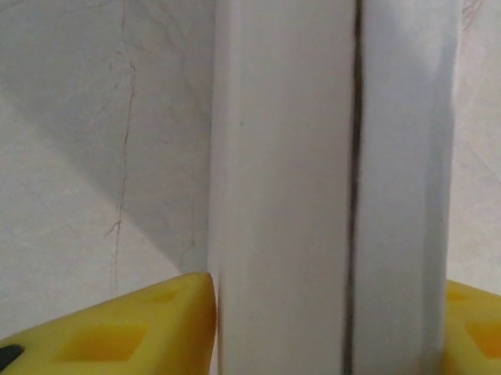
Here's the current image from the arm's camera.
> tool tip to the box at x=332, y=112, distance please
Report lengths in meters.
About 0.052 m.
